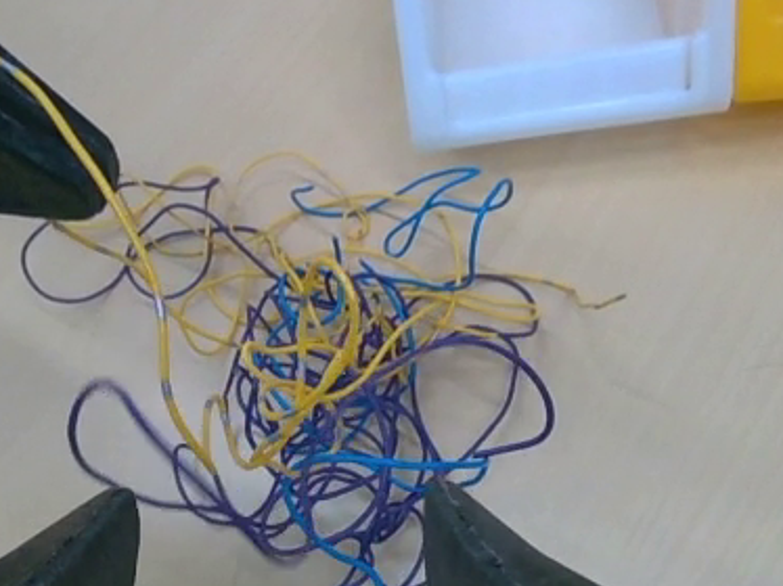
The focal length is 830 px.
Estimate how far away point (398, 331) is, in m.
0.30
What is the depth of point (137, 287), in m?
0.38
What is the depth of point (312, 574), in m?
0.30
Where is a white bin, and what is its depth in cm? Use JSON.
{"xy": [562, 9], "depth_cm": 38.1}
